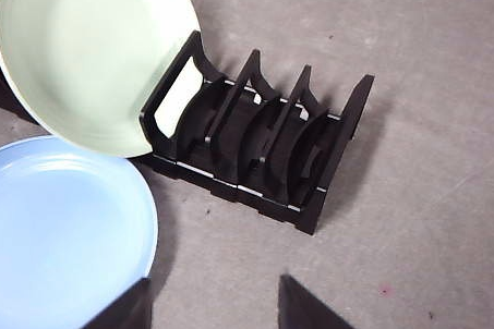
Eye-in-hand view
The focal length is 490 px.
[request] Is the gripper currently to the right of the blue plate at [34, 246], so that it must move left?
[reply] Yep.
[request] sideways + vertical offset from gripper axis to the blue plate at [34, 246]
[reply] Left: 15.1 centimetres, then down: 13.6 centimetres.
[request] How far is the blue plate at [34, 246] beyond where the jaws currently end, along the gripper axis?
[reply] Approx. 26.4 centimetres.
